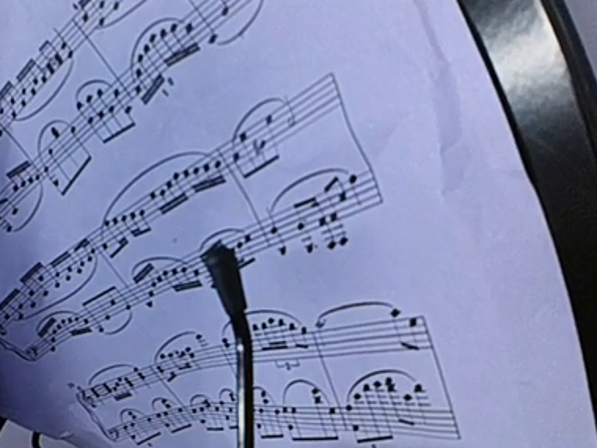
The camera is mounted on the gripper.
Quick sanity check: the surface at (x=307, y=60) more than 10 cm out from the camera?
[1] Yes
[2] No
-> [2] No
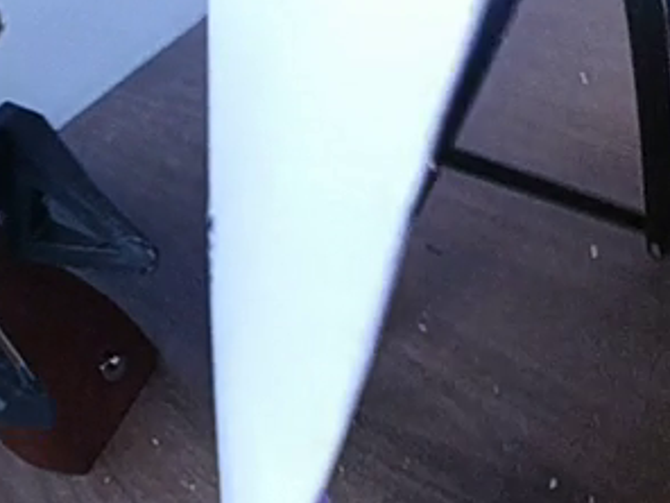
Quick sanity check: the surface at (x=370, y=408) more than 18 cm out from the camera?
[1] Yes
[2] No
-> [1] Yes
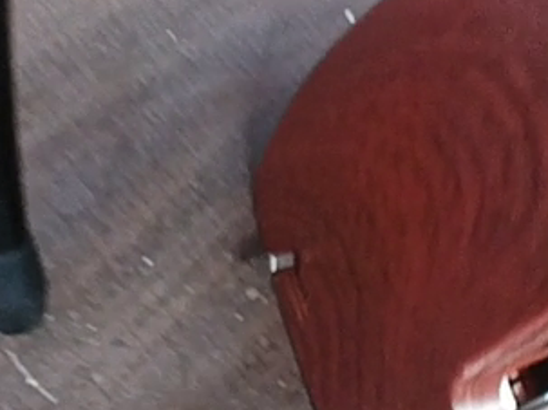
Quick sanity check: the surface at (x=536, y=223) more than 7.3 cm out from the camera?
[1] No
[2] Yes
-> [2] Yes
